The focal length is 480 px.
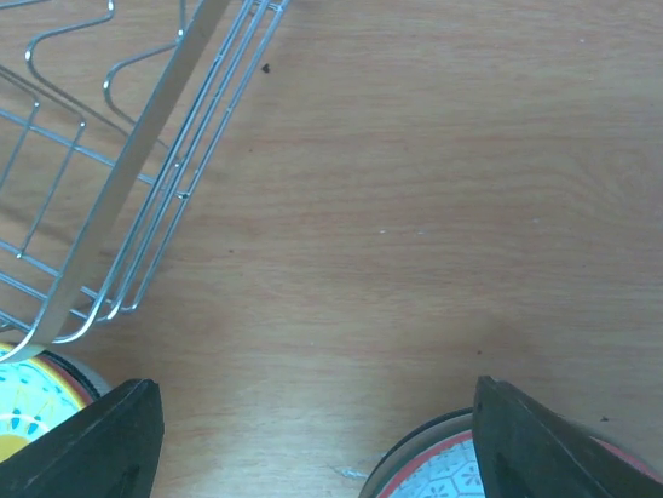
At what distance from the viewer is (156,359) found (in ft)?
0.822

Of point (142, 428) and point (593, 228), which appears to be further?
point (593, 228)

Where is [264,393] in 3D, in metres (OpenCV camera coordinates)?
(-0.034, 0.073, 0.243)

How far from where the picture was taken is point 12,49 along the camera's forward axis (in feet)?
0.932

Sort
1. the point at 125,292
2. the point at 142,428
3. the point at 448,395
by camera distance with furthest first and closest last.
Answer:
the point at 125,292 > the point at 448,395 > the point at 142,428

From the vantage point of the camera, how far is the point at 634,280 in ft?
0.771

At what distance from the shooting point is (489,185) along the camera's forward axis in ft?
0.811

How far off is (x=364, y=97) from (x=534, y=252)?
0.394ft

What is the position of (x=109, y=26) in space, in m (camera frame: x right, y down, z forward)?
(-0.135, -0.135, 0.280)

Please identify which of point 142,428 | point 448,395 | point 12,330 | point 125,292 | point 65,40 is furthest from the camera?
point 65,40

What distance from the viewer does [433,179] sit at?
0.250m

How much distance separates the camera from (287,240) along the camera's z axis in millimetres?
253

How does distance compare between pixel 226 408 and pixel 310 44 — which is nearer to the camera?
pixel 226 408

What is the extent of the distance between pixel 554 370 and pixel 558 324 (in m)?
0.022

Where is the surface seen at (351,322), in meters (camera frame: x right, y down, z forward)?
(0.010, 0.037, 0.244)

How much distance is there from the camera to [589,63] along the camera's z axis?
251mm

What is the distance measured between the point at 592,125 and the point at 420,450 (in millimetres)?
190

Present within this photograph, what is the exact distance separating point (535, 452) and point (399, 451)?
0.326 ft

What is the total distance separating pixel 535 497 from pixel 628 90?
0.797 feet

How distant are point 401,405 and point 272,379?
0.215 feet

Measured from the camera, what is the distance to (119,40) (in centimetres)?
27.8

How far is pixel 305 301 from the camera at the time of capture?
248 millimetres
